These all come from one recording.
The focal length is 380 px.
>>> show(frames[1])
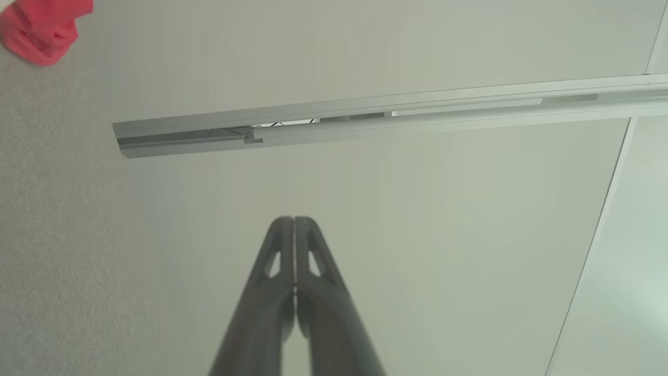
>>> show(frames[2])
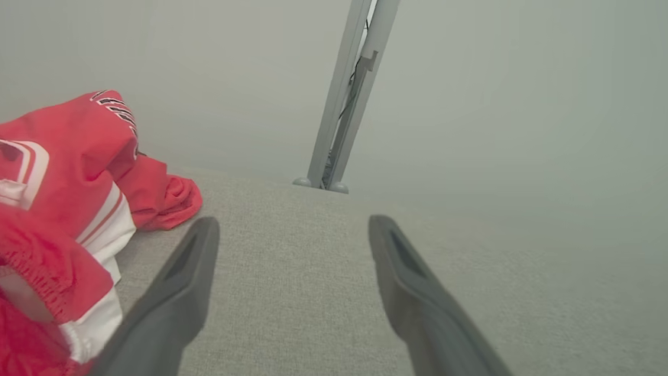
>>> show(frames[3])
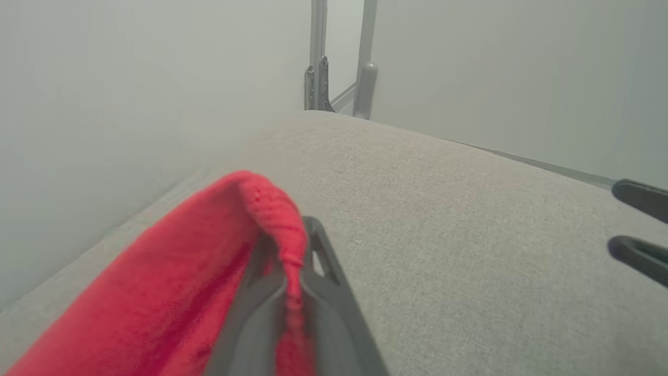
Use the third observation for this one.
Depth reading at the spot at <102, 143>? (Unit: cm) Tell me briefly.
The spot at <102, 143> sits 52.9 cm from the camera.
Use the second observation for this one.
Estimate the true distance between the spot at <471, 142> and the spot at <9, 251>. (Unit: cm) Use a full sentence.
Going straight from the spot at <471, 142> to the spot at <9, 251> covers 71.4 cm.
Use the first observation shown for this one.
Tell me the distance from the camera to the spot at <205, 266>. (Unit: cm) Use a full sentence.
From where the picture was taken, the spot at <205, 266> is about 78.5 cm away.
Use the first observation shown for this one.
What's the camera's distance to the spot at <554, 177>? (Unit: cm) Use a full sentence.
By my estimate, the spot at <554, 177> is 75.0 cm from the camera.
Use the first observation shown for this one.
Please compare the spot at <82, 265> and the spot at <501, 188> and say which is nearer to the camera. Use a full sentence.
Between the spot at <82, 265> and the spot at <501, 188>, the one closer to the camera is the spot at <82, 265>.
